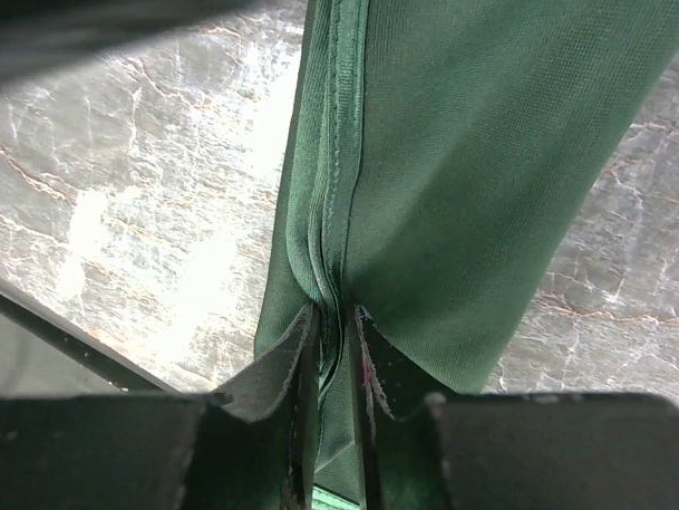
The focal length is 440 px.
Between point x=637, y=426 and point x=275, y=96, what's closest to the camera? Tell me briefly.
Point x=637, y=426, it seems.
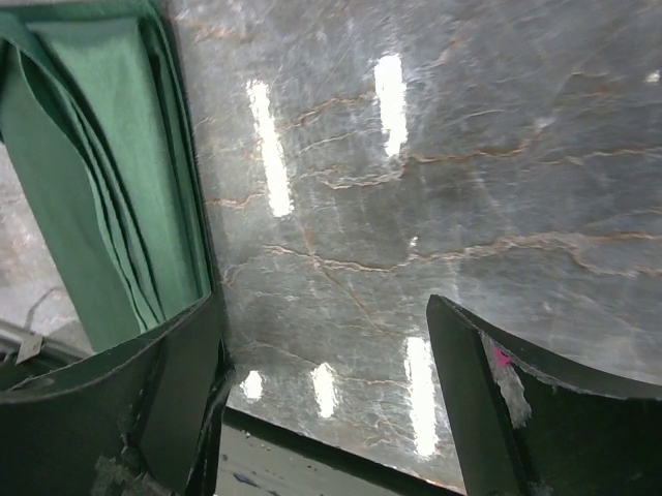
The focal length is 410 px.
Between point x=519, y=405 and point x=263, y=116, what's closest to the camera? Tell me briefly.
Point x=519, y=405, it seems.
